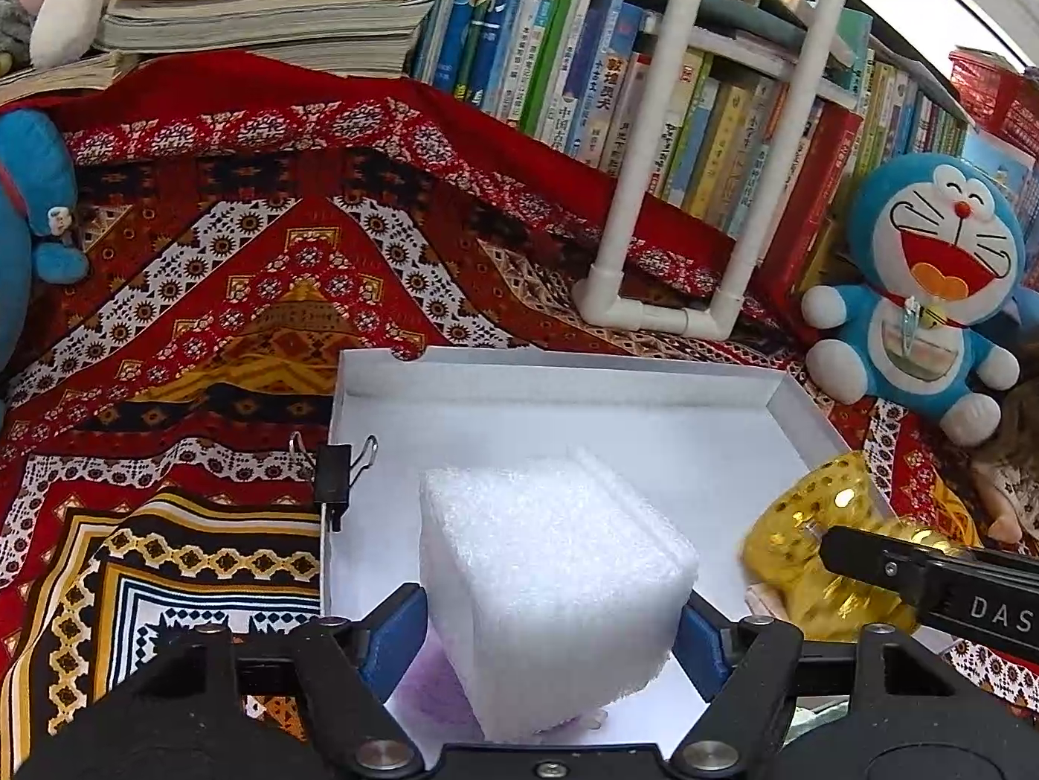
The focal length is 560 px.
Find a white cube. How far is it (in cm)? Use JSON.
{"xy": [555, 583], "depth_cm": 11.3}
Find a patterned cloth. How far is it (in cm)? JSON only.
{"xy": [138, 499], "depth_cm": 21.3}
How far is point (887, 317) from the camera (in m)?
0.394
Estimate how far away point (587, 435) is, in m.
0.315
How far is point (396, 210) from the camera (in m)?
0.303
